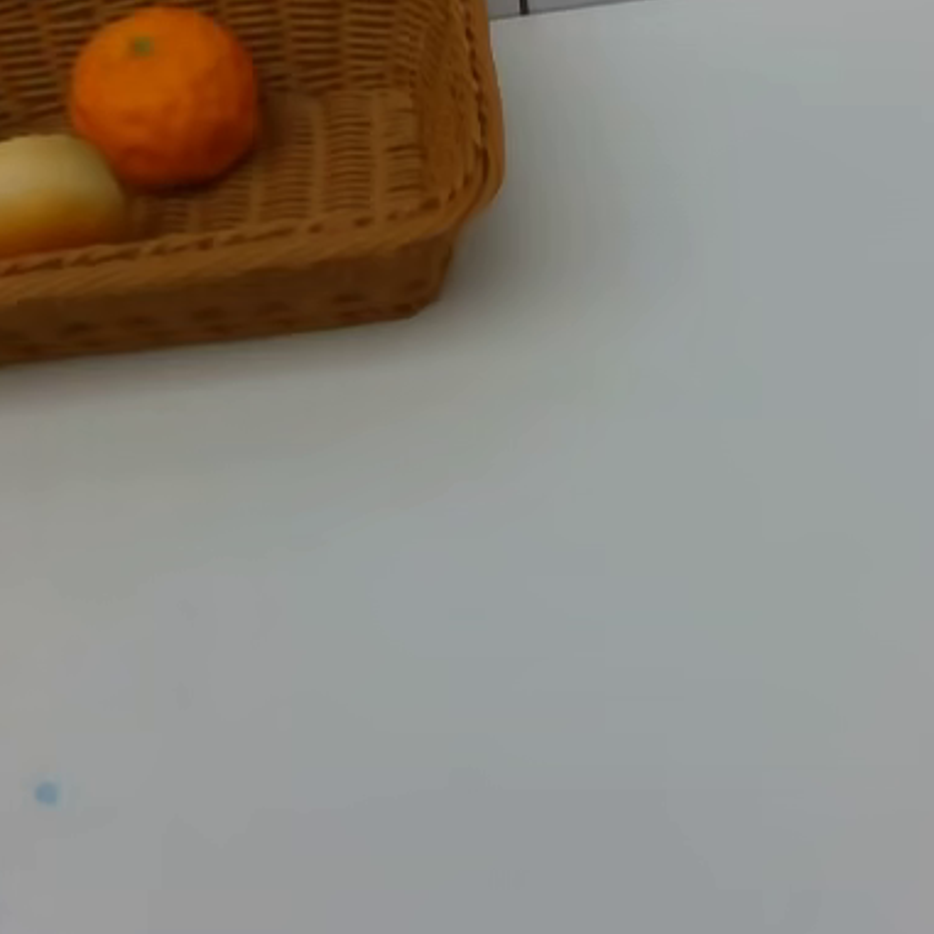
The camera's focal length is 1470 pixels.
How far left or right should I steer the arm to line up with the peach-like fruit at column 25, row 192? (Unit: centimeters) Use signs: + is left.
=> +14.7
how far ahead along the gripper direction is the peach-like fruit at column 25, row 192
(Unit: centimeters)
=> 39.4
